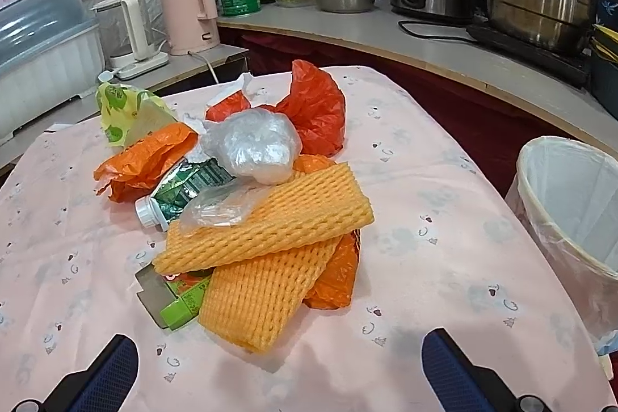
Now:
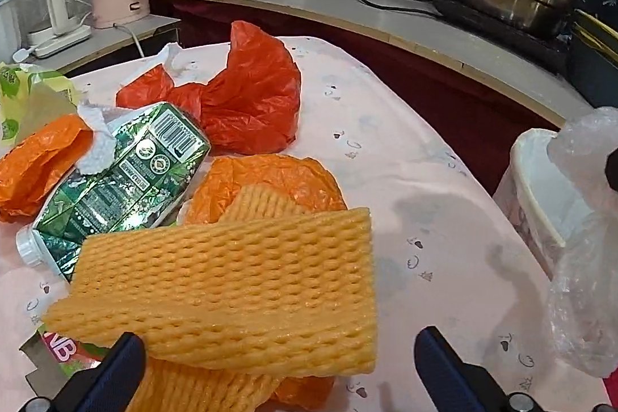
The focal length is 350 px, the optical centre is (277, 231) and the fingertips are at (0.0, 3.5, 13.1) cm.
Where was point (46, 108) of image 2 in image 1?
[153, 118]
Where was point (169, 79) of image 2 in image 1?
[247, 102]
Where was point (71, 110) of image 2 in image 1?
[174, 120]
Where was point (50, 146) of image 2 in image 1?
[166, 142]
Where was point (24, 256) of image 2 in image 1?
[141, 217]
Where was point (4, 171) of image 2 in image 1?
[128, 157]
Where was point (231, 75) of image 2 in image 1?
[293, 100]
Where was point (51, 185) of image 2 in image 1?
[166, 169]
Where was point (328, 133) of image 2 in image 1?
[368, 143]
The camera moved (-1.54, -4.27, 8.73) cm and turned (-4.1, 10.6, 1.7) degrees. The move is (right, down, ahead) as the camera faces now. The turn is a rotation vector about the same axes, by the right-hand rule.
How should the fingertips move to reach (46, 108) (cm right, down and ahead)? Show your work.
Match in image 1: (153, 118)
Lens distortion: too large to triangulate
Depth: about 23.3 cm
Right of the camera: about -19.3 cm
Down from the camera: about -10.3 cm
Offset = (right, down, depth) - fingertips = (-19.3, -10.3, 23.3) - (0.0, 3.5, 13.1) = (-19.3, -13.8, 10.2) cm
Would the fingertips close on that exact spot? no
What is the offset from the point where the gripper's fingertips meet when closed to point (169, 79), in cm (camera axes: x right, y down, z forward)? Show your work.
Match in image 1: (247, 102)
Lens distortion: too large to triangulate
Depth: about 26.7 cm
Right of the camera: about -9.1 cm
Down from the camera: about -12.9 cm
Offset = (right, down, depth) - fingertips = (-9.1, -12.9, 26.7) - (0.0, 3.5, 13.1) = (-9.1, -16.4, 13.6) cm
Would the fingertips close on that exact spot? no
